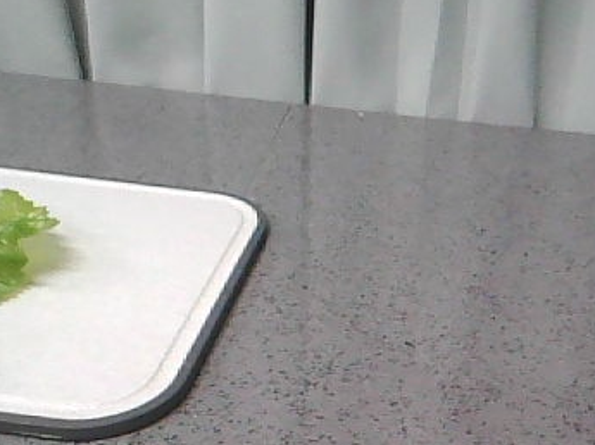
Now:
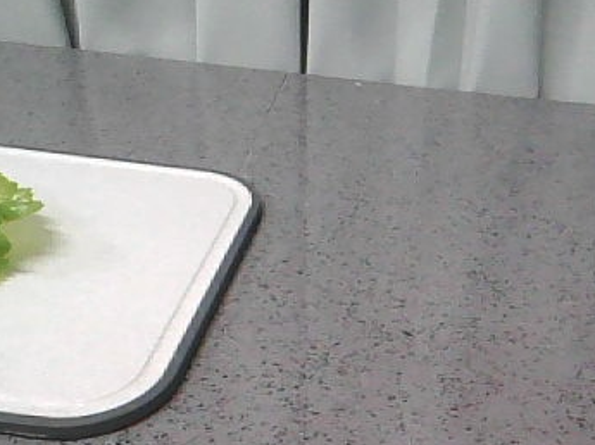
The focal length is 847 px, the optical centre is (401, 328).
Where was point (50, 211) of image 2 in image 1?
[64, 228]
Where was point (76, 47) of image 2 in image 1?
[89, 79]
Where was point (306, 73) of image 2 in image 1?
[310, 103]
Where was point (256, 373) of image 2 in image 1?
[262, 380]
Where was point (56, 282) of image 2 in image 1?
[69, 295]
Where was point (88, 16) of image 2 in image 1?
[100, 49]
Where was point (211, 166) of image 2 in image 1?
[219, 188]
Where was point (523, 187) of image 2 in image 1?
[520, 209]
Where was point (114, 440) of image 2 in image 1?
[126, 442]
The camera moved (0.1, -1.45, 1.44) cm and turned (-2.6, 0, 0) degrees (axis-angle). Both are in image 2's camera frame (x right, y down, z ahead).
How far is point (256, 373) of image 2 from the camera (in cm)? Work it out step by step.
In image 1: (262, 380)
Lens distortion: small
Corrected for the turn = (262, 380) rotated by (2.6, 0, 0) degrees = (262, 342)
Disparity in y = 342 - 373 = -31 px
Pixels from centre = 342 - 328 = 14 px
Depth = (focal length * move down - pixels from centre * move ahead) / disparity = (847 * (-1.45) - 14 * 1.44) / (-31) = (-1228.15 - 20.16) / (-31) = -1248.31 / (-31) = 40.3 cm
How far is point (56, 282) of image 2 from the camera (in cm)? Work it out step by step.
In image 1: (69, 295)
Lens distortion: small
Corrected for the turn = (69, 295) rotated by (2.6, 0, 0) degrees = (68, 256)
Disparity in y = 256 - 282 = -26 px
Pixels from centre = 256 - 328 = -72 px
Depth = (focal length * move down - pixels from centre * move ahead) / disparity = (847 * (-1.45) - (-72) * 1.44) / (-26) = (-1228.15 - (-103.68)) / (-26) = -1124.47 / (-26) = 43.2 cm
